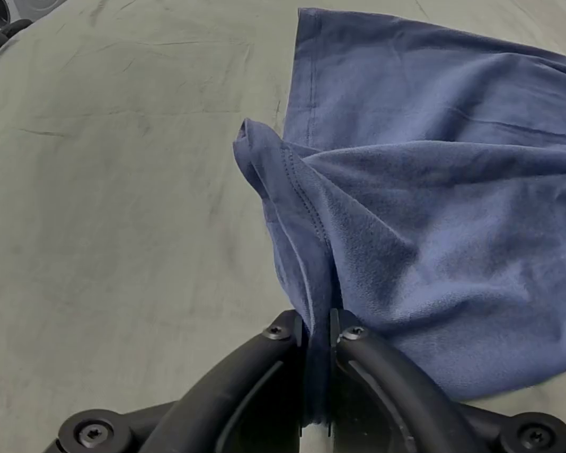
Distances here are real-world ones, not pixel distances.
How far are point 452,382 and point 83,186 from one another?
0.25 metres

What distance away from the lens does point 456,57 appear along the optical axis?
0.22 meters

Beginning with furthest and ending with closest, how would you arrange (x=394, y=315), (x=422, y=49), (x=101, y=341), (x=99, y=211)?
1. (x=422, y=49)
2. (x=99, y=211)
3. (x=101, y=341)
4. (x=394, y=315)

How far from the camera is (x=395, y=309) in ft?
0.40

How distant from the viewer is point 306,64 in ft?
0.74

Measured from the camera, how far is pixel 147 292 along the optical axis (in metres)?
0.15

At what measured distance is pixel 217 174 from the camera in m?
0.18

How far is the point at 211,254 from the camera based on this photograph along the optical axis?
15.9 centimetres

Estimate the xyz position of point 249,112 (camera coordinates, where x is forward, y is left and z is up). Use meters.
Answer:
(0.208, 0.025, 0.082)

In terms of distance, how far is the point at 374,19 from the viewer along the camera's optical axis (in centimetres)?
23.3

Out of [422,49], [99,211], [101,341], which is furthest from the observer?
[422,49]

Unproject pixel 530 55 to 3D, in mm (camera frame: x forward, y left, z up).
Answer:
(215, -271, 179)

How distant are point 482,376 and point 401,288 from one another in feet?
0.19

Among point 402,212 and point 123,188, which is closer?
point 402,212

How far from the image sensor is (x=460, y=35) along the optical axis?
0.750 ft

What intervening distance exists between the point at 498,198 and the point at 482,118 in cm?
8.4

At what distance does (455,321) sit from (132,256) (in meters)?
0.17

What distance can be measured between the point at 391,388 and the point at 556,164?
0.609 ft

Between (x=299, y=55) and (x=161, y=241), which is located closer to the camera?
(x=161, y=241)

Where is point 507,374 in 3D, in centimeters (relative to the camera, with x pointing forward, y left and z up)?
(10.4, -10.0, -7.4)

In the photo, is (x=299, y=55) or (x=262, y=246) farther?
(x=299, y=55)

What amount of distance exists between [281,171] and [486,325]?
12.1 cm

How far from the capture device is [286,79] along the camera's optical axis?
22.4cm
